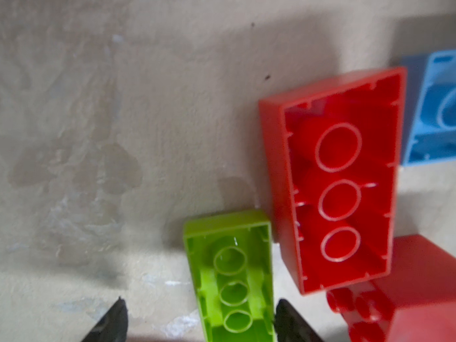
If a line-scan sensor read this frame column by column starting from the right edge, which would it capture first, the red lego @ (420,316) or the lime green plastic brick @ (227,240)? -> the red lego
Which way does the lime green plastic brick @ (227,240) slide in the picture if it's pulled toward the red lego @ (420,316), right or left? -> right
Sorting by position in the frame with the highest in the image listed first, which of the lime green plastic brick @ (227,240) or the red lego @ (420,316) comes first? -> the lime green plastic brick
